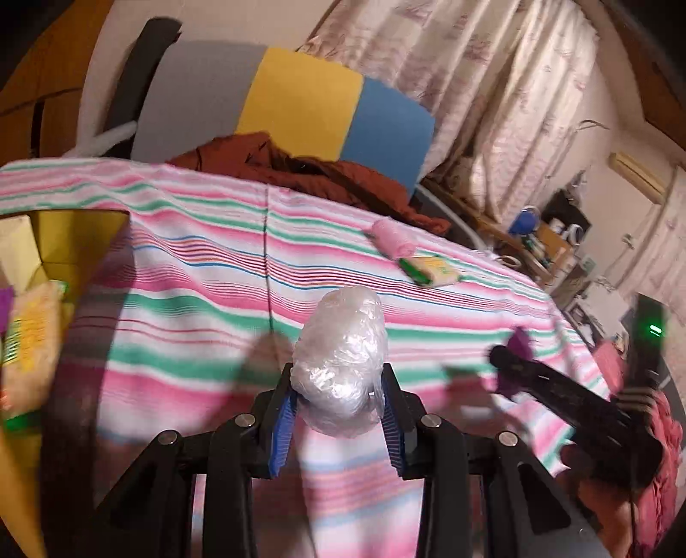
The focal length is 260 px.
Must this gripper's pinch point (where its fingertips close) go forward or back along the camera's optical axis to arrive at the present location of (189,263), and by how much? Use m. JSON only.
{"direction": "forward", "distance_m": 0.053}

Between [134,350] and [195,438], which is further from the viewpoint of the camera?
[134,350]

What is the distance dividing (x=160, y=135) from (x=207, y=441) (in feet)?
3.156

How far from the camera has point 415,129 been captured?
34.73 inches

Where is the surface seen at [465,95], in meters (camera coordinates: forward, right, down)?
(0.848, 0.602, -0.960)

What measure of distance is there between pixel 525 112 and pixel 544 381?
1.655 meters

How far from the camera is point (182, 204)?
241mm

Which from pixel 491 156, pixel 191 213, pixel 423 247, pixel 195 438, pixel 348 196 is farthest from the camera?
pixel 491 156

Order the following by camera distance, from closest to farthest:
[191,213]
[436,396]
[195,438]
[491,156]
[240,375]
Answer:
[195,438], [240,375], [436,396], [191,213], [491,156]

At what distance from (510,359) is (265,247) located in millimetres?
241

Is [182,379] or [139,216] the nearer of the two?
[182,379]

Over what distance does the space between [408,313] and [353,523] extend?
0.644 ft

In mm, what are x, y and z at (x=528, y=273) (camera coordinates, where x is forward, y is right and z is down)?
(1692, 1519, -206)

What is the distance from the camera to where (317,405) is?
3.87 inches

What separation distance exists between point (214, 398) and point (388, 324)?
155mm

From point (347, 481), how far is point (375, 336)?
0.273 feet

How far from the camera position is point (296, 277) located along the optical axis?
0.760 ft

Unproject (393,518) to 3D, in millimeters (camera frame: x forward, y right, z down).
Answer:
(105, 31, 119)

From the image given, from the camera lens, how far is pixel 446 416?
0.171 m

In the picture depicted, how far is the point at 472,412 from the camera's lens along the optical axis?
18.3 cm

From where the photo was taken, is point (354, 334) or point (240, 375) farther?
point (240, 375)

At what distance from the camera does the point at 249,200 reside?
0.306 meters

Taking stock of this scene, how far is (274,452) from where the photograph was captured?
66 millimetres

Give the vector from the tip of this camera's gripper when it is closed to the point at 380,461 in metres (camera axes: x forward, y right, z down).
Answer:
(0.001, 0.025, 0.060)

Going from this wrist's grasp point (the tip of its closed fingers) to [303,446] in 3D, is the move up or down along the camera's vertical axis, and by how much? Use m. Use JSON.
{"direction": "down", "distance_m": 0.043}

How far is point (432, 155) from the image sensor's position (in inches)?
42.41

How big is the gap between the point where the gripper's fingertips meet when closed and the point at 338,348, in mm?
29
